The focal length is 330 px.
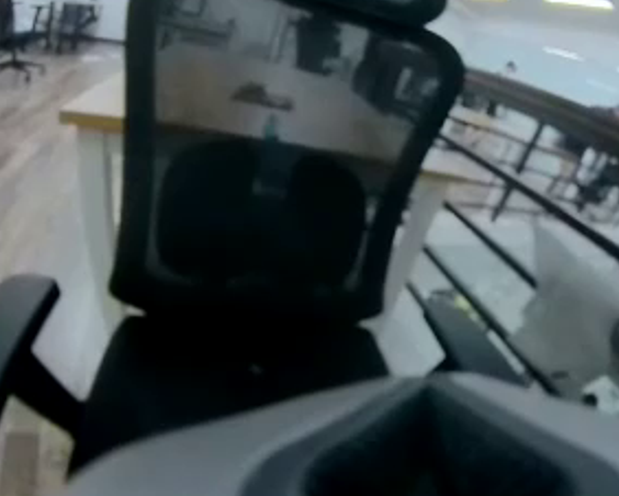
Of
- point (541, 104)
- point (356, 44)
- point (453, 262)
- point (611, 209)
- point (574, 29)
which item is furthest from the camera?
point (574, 29)

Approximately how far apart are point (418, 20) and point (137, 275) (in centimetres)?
57.8

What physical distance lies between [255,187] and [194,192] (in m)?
0.087

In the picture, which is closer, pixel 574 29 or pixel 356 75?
pixel 356 75

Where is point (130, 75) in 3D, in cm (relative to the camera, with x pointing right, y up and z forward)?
(-25.7, 22.2, 41.9)

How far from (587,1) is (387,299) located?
5137mm

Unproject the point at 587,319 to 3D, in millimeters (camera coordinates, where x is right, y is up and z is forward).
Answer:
(173, -52, 161)

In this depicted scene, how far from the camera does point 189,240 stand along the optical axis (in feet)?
1.669

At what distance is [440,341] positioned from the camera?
16.44 inches

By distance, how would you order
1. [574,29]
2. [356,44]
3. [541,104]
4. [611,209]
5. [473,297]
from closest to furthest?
[356,44], [541,104], [473,297], [611,209], [574,29]

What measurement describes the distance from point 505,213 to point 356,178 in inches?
93.49

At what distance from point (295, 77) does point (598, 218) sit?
4256 mm

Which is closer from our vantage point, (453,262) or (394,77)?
(394,77)

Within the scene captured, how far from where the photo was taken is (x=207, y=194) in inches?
19.18

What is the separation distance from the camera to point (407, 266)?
858mm

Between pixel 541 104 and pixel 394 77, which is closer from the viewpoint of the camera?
pixel 394 77

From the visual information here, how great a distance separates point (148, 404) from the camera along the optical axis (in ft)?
1.496

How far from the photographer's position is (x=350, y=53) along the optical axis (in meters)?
0.440

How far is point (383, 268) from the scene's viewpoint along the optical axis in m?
0.563

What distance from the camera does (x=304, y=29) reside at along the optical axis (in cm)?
42.3

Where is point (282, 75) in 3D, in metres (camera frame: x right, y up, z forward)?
(-0.049, 0.242, 0.445)

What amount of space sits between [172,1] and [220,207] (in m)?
0.295

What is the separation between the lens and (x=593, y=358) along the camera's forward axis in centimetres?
16.0
